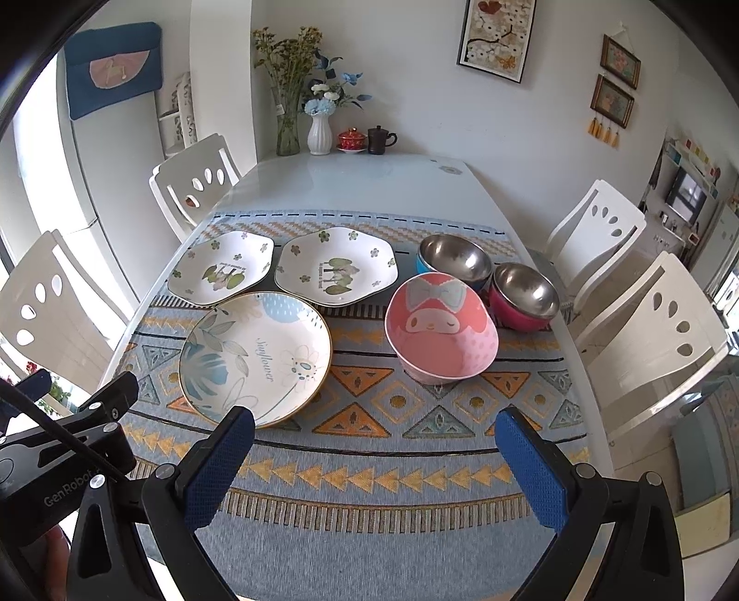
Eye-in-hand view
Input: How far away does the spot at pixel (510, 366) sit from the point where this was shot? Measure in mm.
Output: 370 millimeters
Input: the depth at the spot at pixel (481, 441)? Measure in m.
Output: 0.300 meters
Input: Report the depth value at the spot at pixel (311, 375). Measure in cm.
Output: 32.7 centimeters
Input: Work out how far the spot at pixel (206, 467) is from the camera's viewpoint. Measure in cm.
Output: 7.1 centimeters
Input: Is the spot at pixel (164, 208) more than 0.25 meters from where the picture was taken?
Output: yes
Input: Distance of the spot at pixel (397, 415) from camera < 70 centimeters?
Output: yes
